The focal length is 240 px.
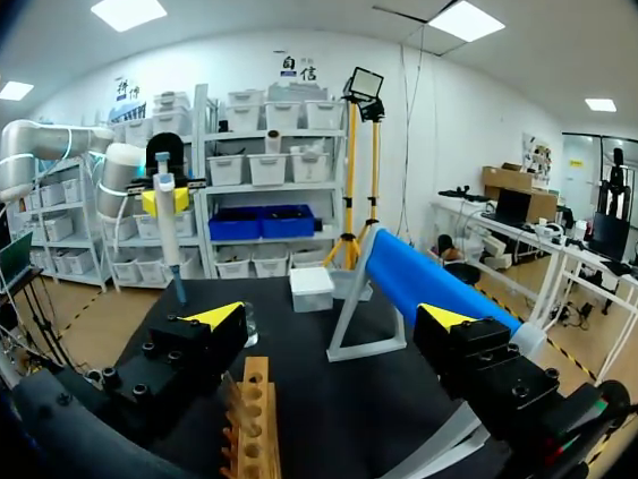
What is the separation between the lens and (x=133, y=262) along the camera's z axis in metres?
1.726

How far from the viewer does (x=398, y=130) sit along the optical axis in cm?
229.3

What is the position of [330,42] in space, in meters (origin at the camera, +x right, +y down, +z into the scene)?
(0.086, -2.069, 1.890)

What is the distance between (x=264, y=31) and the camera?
1.738m

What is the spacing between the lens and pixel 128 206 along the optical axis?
2.003 m

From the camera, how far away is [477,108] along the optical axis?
2353mm

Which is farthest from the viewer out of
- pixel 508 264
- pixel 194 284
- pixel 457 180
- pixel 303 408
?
pixel 457 180

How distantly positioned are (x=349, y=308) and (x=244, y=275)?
174.1cm

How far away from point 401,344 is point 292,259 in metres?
1.741

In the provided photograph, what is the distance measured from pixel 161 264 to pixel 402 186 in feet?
8.384

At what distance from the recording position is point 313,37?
1847 millimetres

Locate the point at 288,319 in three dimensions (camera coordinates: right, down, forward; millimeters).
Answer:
(-76, 198, 563)

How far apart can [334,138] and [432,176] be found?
4.234 feet

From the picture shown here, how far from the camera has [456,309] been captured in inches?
6.76

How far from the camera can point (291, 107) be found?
64.42 inches

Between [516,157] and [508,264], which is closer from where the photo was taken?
[508,264]

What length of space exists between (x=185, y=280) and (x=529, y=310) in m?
2.472

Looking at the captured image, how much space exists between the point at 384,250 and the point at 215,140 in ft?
7.035

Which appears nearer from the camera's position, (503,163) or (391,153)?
(391,153)

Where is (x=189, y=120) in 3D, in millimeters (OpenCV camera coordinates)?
(-1224, -1075, 1789)

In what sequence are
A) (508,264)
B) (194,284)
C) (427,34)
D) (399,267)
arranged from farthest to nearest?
1. (508,264)
2. (427,34)
3. (194,284)
4. (399,267)

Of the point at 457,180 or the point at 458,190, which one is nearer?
the point at 458,190

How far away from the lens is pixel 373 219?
6.807 feet
